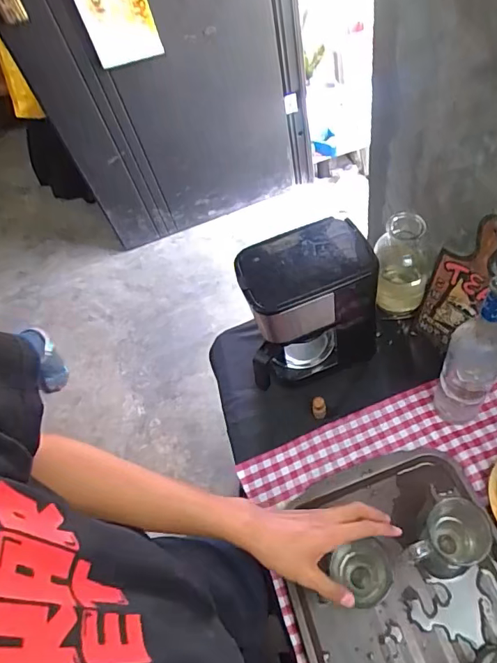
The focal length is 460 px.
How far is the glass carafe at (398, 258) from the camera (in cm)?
86.0
